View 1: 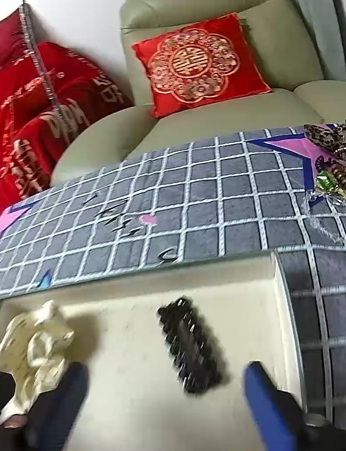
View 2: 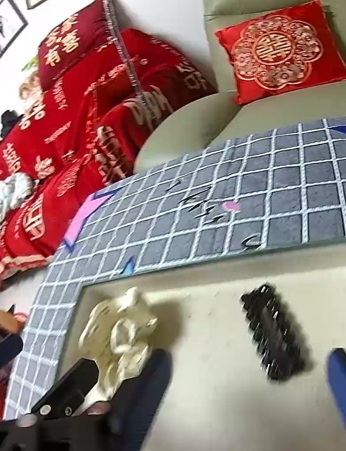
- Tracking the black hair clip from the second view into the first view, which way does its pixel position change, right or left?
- Left
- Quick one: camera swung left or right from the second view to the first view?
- Right
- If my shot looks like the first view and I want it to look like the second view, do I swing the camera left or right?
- Left
